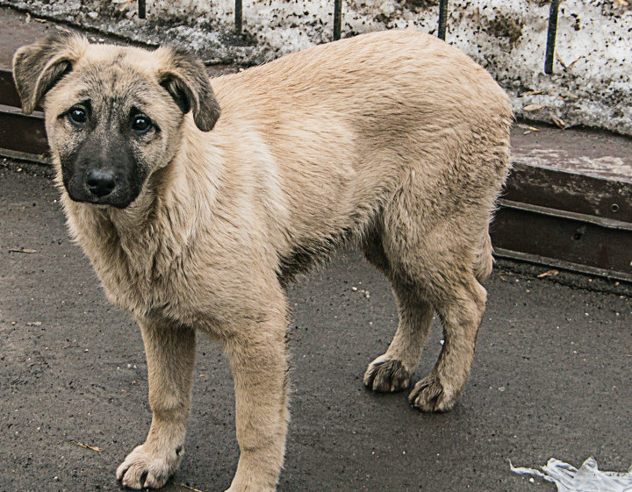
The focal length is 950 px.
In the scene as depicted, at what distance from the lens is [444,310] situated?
423 cm

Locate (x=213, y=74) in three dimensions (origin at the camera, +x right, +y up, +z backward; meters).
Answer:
(-0.66, 1.10, -6.10)

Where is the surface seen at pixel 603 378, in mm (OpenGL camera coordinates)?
(1387, -639, -4612)

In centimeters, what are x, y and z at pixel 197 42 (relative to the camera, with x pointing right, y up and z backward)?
(-82, 140, -657)

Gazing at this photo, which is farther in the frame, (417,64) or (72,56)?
(417,64)

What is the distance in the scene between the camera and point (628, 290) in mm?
5293

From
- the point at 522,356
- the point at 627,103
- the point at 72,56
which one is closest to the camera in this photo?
the point at 72,56

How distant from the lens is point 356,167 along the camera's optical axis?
3.94 metres

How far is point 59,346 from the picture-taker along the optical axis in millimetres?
4606

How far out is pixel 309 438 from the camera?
417 centimetres

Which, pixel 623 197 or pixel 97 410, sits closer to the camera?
pixel 97 410

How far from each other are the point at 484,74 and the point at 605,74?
226 cm

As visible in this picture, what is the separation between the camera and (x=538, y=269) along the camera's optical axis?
18.0 feet

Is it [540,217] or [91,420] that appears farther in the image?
[540,217]

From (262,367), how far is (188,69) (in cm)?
110

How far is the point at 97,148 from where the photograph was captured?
3098mm

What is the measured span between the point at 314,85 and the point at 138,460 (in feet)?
5.52

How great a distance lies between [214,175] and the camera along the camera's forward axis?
3.53 meters

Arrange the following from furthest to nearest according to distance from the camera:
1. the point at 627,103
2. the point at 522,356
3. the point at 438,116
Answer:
1. the point at 627,103
2. the point at 522,356
3. the point at 438,116

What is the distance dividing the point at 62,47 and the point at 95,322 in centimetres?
185

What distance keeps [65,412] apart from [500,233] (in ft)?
8.71

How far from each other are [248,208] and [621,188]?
2503 mm

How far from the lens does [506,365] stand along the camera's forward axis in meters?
4.71
